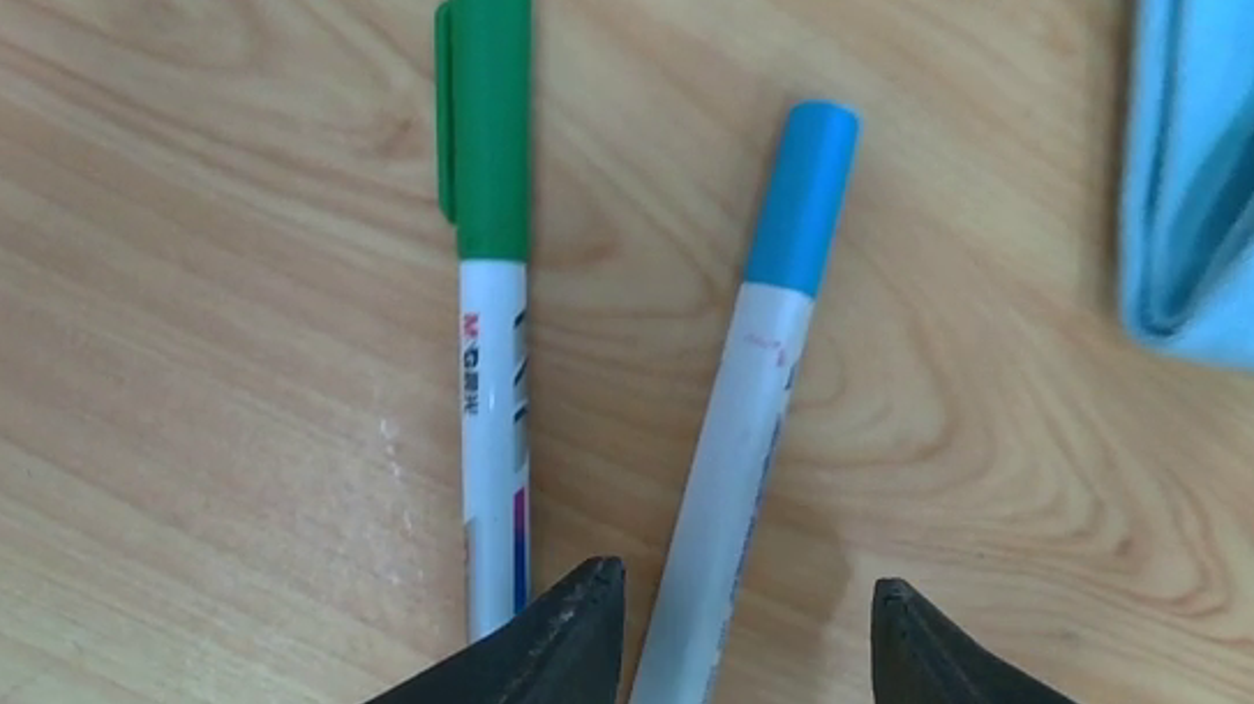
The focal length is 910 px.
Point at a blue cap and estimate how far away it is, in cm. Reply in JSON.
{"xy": [800, 192], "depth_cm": 14.3}
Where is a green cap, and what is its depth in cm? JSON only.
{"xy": [488, 111], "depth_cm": 13.3}
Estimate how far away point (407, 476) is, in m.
0.147
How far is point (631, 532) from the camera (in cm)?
15.6
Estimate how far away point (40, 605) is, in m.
0.139
